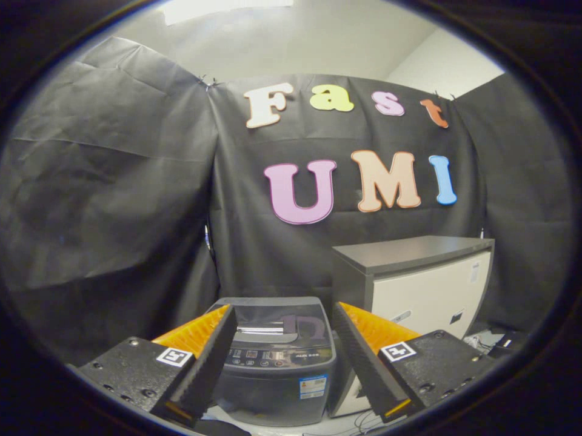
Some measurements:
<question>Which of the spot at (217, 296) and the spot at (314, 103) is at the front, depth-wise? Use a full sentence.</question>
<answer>Looking at the spot at (217, 296) and the spot at (314, 103), what sits nearer the lens is the spot at (217, 296).</answer>
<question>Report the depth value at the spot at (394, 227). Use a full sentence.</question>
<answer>Looking through the camera, the spot at (394, 227) is about 77.5 centimeters away.</answer>
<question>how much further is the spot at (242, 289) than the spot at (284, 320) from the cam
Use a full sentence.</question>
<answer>The additional distance from the camera to the spot at (242, 289), beyond the spot at (284, 320), is 31.3 centimeters.</answer>
